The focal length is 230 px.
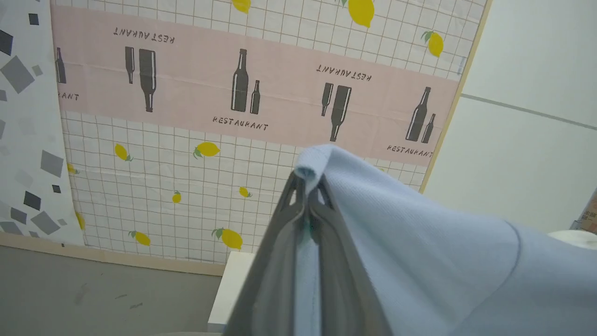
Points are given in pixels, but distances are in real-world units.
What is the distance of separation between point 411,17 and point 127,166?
0.953 meters

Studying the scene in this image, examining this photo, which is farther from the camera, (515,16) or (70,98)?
(515,16)

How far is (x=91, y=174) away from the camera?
2.380ft

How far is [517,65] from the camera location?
834 millimetres

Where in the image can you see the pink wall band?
[196, 94]

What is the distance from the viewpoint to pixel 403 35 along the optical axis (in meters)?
0.638

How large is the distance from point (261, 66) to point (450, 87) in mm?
570

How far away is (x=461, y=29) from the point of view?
0.640 metres

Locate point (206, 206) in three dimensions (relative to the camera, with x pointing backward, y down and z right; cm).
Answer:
(-78.7, 16.1, -30.8)

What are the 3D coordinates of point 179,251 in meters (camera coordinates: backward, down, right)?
(-0.845, 0.340, -0.433)

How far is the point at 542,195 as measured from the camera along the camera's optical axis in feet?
3.453

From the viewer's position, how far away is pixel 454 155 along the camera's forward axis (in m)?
0.954

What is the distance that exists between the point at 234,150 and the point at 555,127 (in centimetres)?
132.7

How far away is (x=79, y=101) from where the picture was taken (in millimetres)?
646

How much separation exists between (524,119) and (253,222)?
116.9 centimetres

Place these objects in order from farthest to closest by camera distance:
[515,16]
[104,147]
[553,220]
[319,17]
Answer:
1. [553,220]
2. [515,16]
3. [104,147]
4. [319,17]

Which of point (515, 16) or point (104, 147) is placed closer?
point (104, 147)

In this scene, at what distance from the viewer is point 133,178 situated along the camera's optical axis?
738 millimetres
